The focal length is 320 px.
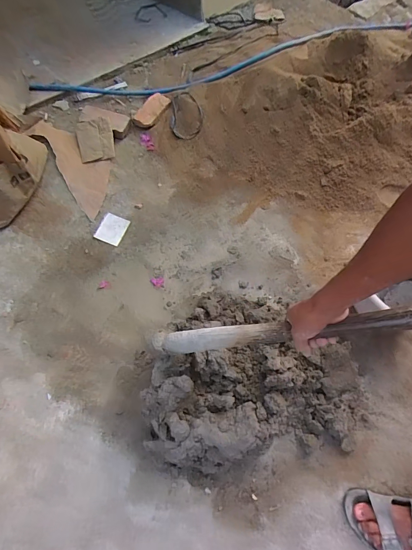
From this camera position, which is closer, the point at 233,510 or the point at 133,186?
the point at 233,510

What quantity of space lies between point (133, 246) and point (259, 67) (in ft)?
2.678

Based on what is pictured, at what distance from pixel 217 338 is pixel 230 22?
152.4 cm

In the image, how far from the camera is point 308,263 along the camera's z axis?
990mm

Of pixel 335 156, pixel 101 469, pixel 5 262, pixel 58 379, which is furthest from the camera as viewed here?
pixel 335 156

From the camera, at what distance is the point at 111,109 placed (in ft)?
4.100

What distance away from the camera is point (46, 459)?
2.425 ft

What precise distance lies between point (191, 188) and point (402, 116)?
739 millimetres

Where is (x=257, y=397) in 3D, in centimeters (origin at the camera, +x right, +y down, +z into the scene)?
(11.5, 27.1, 71.7)

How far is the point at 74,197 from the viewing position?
1.094 meters

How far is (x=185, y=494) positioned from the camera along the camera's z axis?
26.86 inches

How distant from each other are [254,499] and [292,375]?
0.266 meters

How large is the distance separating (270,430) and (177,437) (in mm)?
193

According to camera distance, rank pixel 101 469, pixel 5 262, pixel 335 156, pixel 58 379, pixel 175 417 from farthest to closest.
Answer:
pixel 335 156 > pixel 5 262 > pixel 58 379 > pixel 101 469 > pixel 175 417

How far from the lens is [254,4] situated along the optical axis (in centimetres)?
157.5

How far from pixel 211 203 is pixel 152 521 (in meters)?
0.926

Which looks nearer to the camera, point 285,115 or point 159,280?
point 159,280

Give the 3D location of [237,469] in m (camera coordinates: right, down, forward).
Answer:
(0.068, 0.420, 0.698)

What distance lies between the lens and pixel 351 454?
0.713 meters

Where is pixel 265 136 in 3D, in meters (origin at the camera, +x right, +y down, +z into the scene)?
(0.216, -0.503, 1.176)

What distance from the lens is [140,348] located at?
88.3cm

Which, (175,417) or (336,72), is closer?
(175,417)

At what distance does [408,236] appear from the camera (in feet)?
1.140
